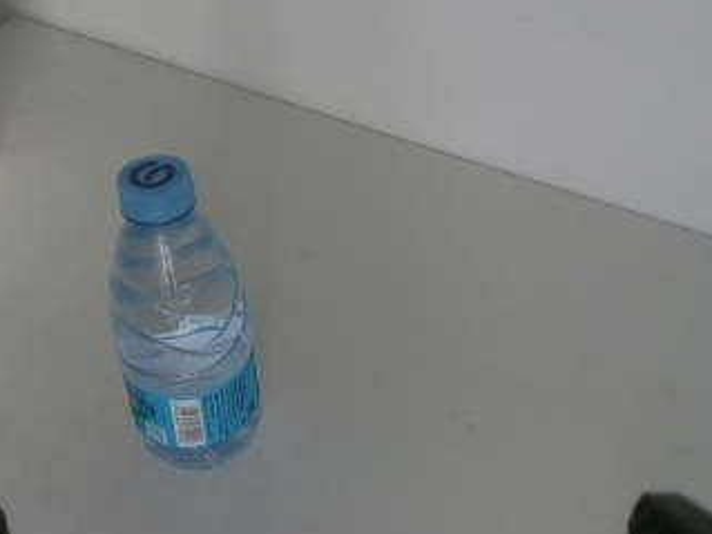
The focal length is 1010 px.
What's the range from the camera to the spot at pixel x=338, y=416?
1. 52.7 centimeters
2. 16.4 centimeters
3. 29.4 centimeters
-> 1
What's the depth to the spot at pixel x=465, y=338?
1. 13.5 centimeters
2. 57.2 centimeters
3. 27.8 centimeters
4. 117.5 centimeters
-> 2
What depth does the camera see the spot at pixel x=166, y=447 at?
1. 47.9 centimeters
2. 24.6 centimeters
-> 1
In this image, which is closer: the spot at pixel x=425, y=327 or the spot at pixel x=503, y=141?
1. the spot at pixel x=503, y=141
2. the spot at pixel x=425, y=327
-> 2
